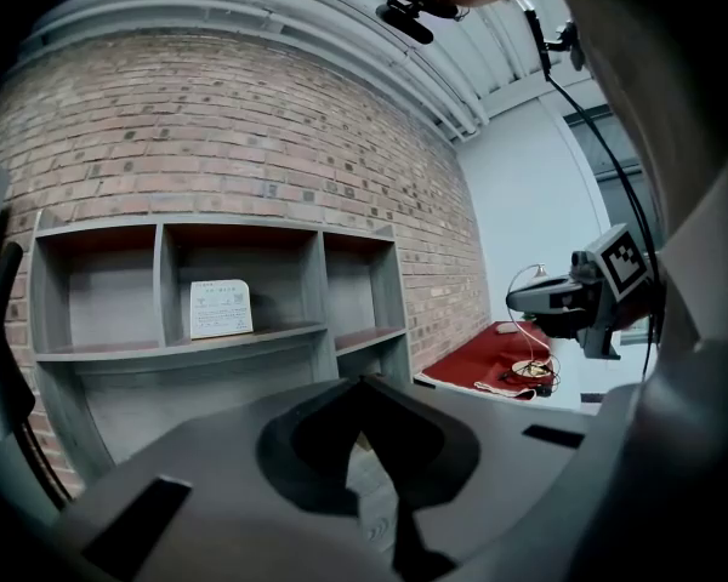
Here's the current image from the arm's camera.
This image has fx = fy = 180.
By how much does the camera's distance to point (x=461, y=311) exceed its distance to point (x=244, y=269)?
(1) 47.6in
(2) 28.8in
2
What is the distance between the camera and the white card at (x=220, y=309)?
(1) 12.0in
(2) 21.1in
1
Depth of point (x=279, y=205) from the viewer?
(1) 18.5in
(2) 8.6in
1
